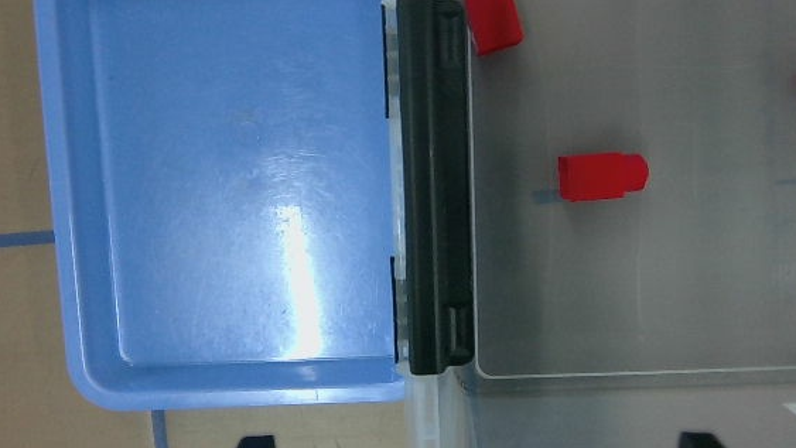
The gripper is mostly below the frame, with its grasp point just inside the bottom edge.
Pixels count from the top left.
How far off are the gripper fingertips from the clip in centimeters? Approximately 16.4 cm.
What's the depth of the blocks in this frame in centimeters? 44.7 cm.
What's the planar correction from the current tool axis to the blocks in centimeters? 10.6 cm to the right and 4.7 cm up to line up with the blocks.
